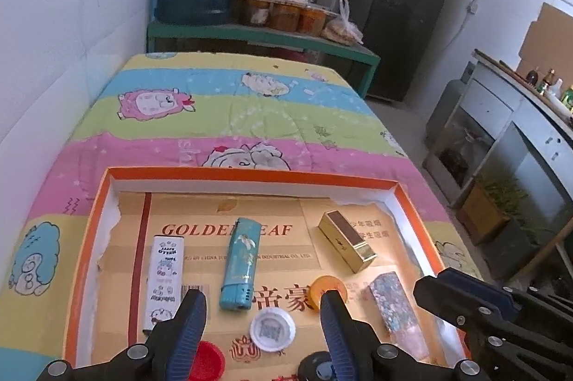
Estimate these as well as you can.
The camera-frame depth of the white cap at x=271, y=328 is 18.8cm.
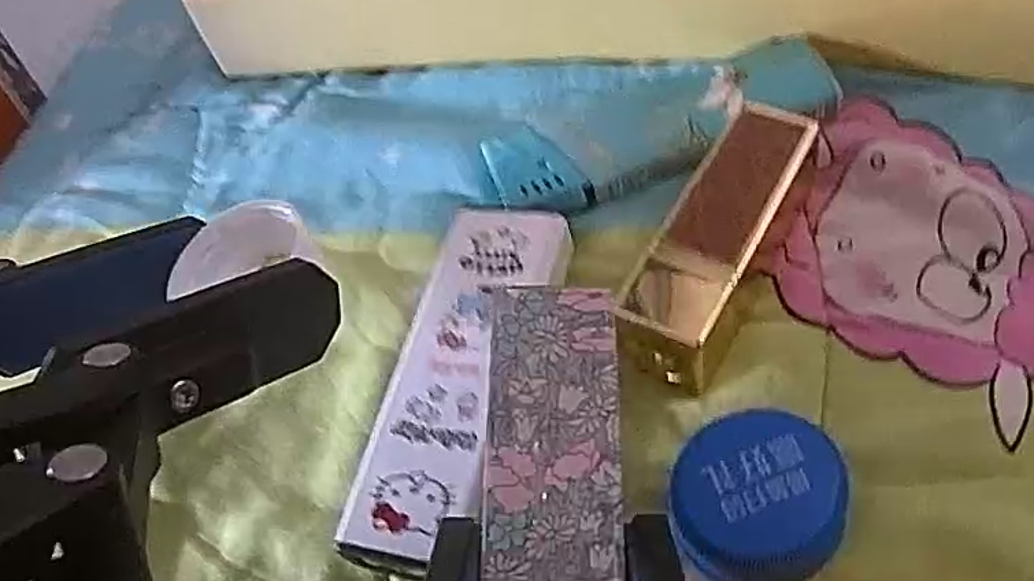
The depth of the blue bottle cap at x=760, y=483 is 13.1cm.
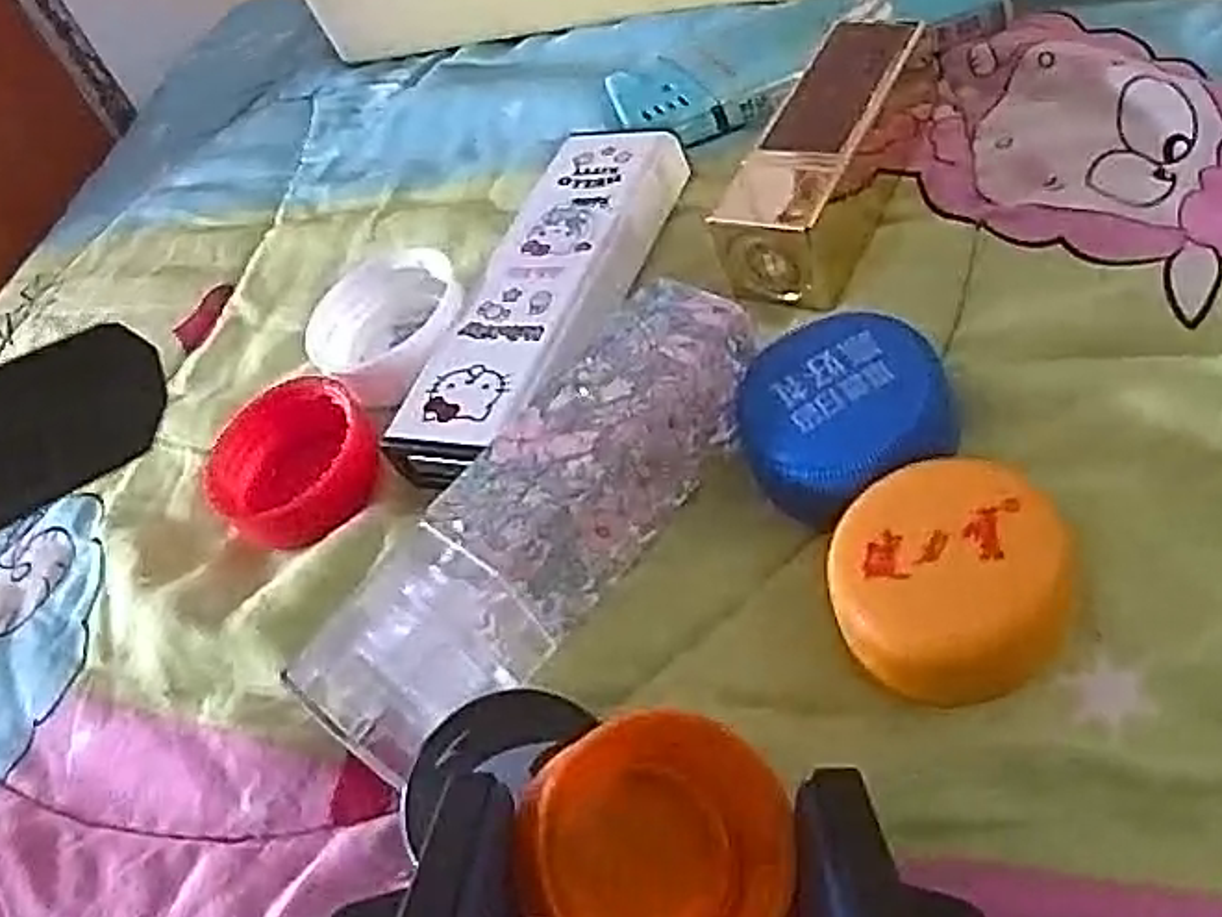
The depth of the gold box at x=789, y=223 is 17.1cm.
